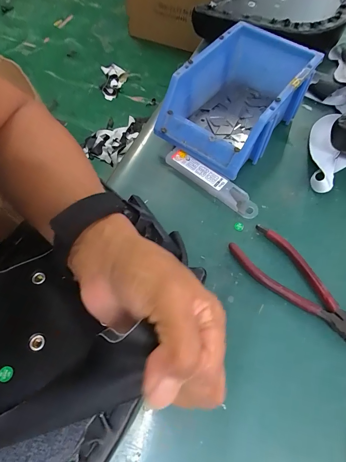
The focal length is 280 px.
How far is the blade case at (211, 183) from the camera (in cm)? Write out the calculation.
Endpoints: (169, 152), (257, 214)
Real size ≈ 12.7 cm
Apparent size = √((257 - 169)² + (214 - 152)²) = 108 px
Depth = focal length · real size / apparent size = 280 · 12.7 / 108 = 32.9 cm
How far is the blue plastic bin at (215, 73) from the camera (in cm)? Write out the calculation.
Endpoints: (272, 34), (197, 160)
Real size ≈ 18.2 cm
Apparent size = √((272 - 197)² + (160 - 34)²) = 147 px
Depth = focal length · real size / apparent size = 280 · 18.2 / 147 = 34.7 cm
